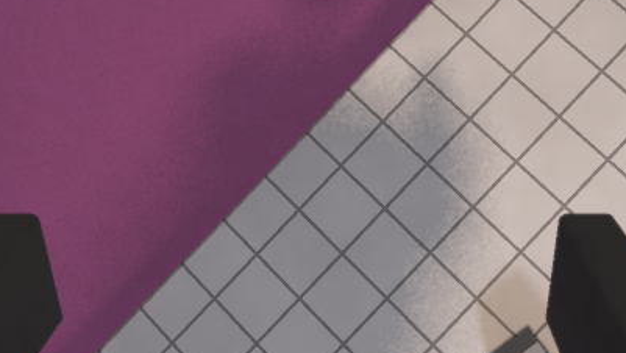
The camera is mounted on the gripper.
The forward distance from the fingertips along the tool axis to the point at (216, 294) is 20 cm.
To line up on the point at (216, 294), the camera view shows the gripper should go down.
To bring the tool in line with the point at (216, 294), nudge it left.
